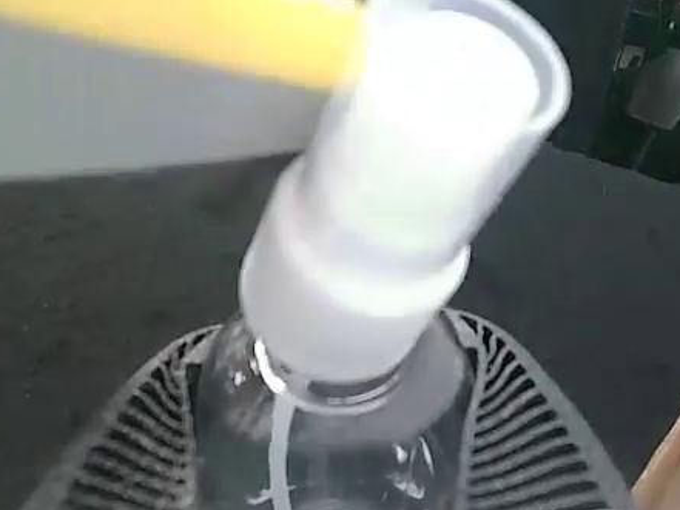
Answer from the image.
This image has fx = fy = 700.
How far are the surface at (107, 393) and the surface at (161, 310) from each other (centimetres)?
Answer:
roughly 4.3 cm
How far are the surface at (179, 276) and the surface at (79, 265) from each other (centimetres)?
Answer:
roughly 4.3 cm
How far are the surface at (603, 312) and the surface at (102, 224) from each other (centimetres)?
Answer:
roughly 23.0 cm
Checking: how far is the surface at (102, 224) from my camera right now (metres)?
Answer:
It's roughly 0.329 m from the lens.
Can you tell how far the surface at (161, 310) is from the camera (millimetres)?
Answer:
The depth is 294 mm.
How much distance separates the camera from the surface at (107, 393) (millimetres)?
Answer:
262 mm from the camera.
